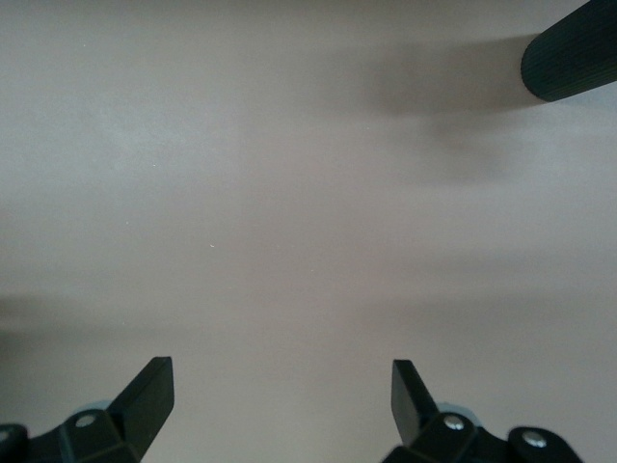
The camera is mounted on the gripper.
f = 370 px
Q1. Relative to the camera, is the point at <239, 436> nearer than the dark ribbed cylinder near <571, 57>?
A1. nope

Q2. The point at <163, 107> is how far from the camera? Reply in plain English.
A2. The distance between the lens and the point at <163, 107> is 53.7 centimetres.

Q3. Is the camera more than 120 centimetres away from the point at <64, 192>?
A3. nope

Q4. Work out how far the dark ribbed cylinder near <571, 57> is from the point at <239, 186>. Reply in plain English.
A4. A straight line from the dark ribbed cylinder near <571, 57> to the point at <239, 186> would be 44.3 centimetres long.

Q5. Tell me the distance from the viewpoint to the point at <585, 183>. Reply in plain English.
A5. In camera coordinates, the point at <585, 183> has a depth of 54.9 centimetres.

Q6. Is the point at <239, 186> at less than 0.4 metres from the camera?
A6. nope

